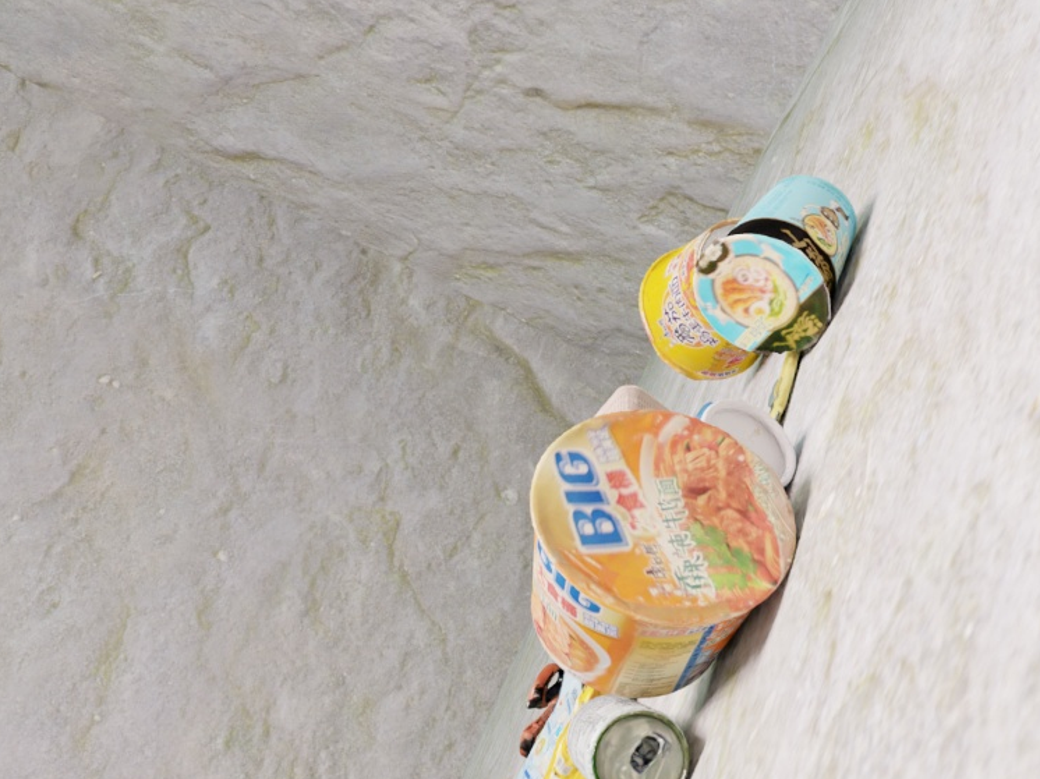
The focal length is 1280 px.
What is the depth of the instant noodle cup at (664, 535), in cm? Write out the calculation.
Edge pixels: (658, 407), (658, 695)
Physical span ≈ 16.9 cm
Apparent span = 695 − 407 = 288 px
Depth = focal length × physical span ÷ apparent span = 1280 × 16.9 ÷ 288 = 75.1 cm
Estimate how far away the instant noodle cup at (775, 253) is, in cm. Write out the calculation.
Edge pixels: (781, 179), (781, 353)
Physical span ≈ 13.6 cm
Apparent span = 353 − 179 = 174 px
Depth = focal length × physical span ÷ apparent span = 1280 × 13.6 ÷ 174 = 100.0 cm
